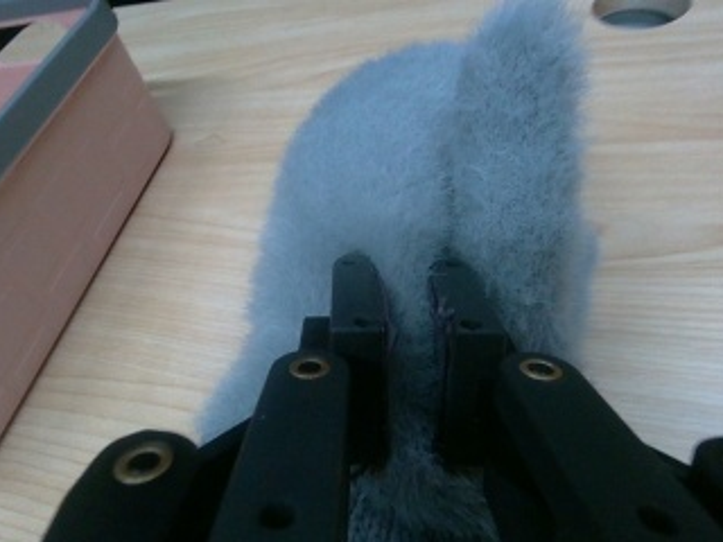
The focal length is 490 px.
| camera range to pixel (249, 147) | 29 cm |
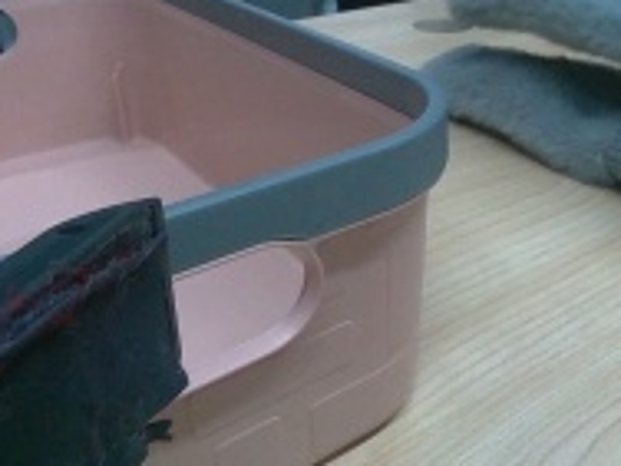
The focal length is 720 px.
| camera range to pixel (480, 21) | 36 cm |
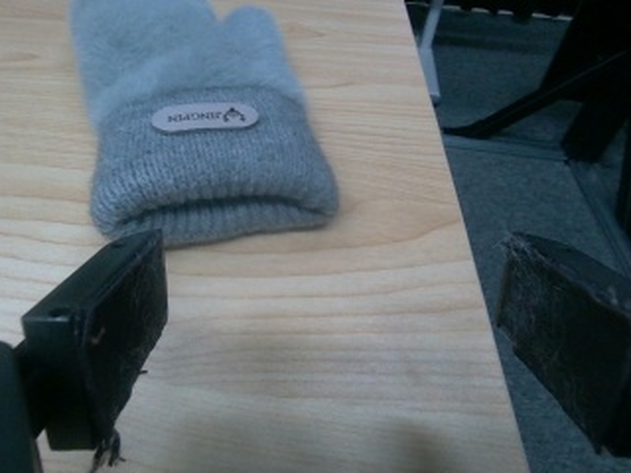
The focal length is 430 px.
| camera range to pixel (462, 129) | 133 cm |
